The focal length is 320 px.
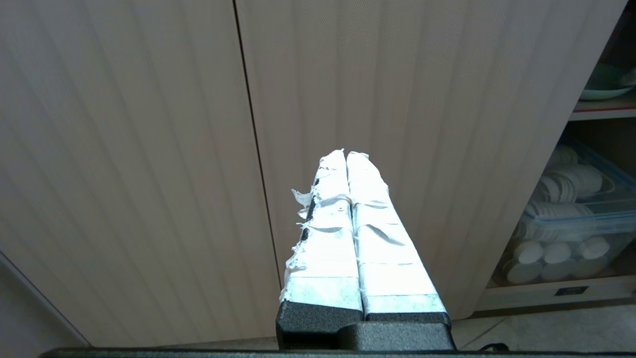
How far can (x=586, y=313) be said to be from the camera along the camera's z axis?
2.574 ft

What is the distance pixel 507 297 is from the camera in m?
0.732

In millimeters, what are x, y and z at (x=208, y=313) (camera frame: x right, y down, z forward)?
(-219, 258, 636)

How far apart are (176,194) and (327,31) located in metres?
0.287

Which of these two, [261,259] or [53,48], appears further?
[261,259]

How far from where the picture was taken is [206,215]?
467 millimetres

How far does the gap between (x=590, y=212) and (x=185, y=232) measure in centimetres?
77.7

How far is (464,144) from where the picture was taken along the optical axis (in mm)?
430

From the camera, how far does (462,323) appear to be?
0.770 m

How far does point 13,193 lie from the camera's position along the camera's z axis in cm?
42.1

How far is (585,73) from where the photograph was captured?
382 mm

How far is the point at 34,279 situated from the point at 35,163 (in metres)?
0.274

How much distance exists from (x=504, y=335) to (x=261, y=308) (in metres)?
0.572

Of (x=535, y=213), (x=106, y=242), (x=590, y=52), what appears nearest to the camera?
(x=590, y=52)

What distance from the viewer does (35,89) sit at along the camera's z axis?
33.9cm

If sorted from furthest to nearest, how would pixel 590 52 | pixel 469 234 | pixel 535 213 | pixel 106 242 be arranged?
pixel 535 213
pixel 469 234
pixel 106 242
pixel 590 52

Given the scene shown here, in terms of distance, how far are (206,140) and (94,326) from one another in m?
0.528

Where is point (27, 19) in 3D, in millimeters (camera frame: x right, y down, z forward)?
(-273, -153, 299)

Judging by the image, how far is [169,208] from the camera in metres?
0.453

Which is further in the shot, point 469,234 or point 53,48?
point 469,234

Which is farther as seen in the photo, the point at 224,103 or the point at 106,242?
the point at 106,242

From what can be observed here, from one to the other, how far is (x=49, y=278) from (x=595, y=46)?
855 millimetres

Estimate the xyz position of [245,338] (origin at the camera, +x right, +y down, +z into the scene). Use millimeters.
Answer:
(-163, 343, 705)
